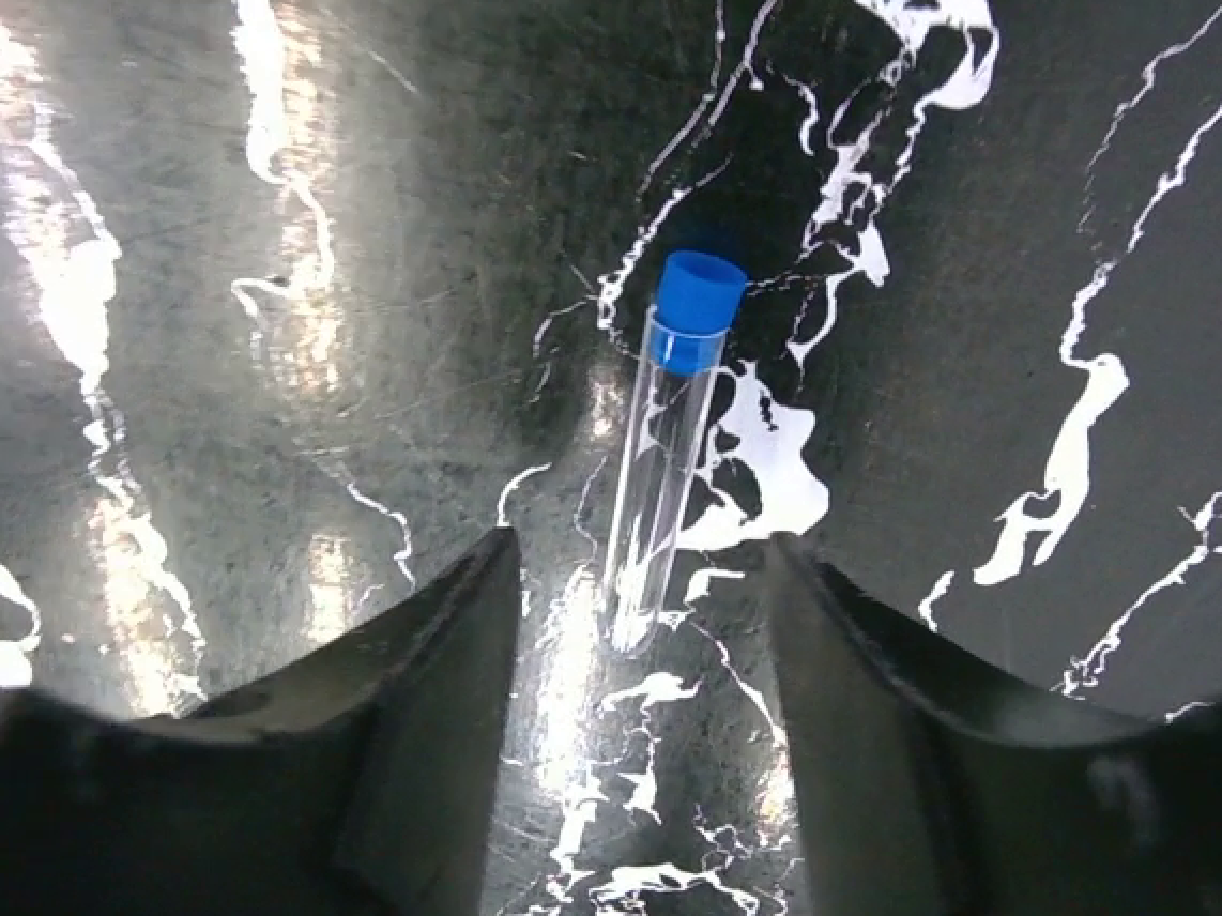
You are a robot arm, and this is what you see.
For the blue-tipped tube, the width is 1.3 cm.
